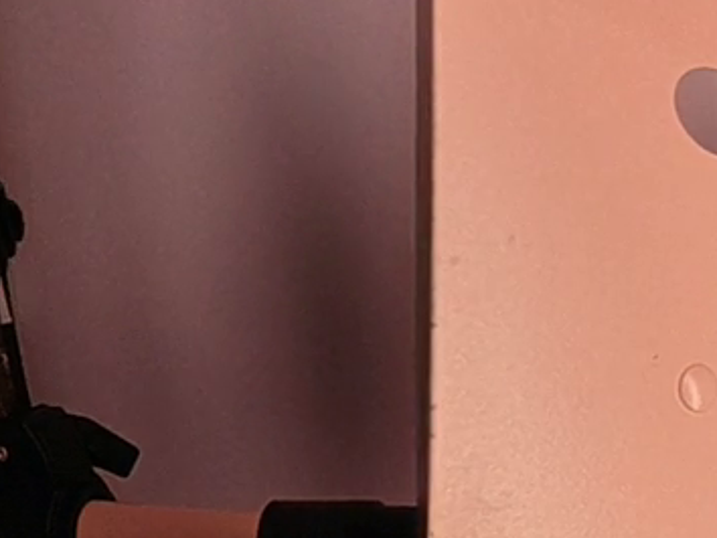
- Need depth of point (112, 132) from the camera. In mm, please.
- about 575 mm
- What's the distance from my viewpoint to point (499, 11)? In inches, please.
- about 4.6 in
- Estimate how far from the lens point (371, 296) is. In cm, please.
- about 52.3 cm
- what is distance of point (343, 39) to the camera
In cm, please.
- about 52.5 cm
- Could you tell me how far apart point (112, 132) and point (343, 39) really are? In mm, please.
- about 218 mm
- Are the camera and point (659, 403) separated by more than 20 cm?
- nope
